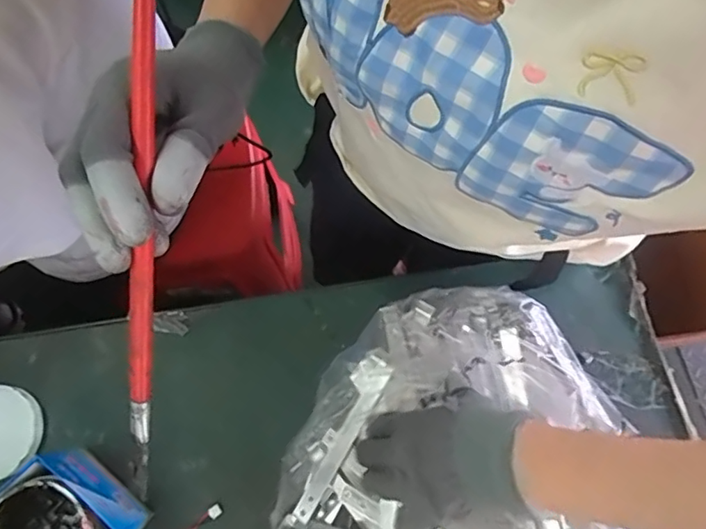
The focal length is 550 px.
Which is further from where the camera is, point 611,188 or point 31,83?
point 31,83

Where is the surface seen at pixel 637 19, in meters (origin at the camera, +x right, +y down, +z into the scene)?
(0.103, -0.089, 0.203)

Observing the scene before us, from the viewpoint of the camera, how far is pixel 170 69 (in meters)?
0.250

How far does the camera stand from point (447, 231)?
39.0cm

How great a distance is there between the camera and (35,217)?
1.520 feet

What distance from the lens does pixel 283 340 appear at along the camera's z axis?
1.886 ft

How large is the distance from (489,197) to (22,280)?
2.024 feet

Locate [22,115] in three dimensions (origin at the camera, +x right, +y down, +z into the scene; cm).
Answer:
(-24.7, -11.1, 38.8)

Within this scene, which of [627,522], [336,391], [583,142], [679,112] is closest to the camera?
[679,112]

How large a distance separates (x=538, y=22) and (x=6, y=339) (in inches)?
23.05

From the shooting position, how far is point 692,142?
22.0cm

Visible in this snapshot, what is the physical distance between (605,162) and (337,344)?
0.386 m

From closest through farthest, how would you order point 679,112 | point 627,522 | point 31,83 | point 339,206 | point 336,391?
point 679,112, point 627,522, point 31,83, point 336,391, point 339,206

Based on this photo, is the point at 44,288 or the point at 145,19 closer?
the point at 145,19

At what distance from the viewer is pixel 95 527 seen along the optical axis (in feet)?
1.454

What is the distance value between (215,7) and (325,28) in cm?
8.1

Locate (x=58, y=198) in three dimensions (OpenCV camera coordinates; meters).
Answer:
(-0.263, -0.059, 0.471)

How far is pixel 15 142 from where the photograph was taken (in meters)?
0.399

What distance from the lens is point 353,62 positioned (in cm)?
28.2

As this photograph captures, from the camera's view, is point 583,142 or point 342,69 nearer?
point 583,142

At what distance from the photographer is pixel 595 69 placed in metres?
0.220

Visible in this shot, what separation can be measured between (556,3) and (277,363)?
1.418 feet

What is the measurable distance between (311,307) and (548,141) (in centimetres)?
38.3
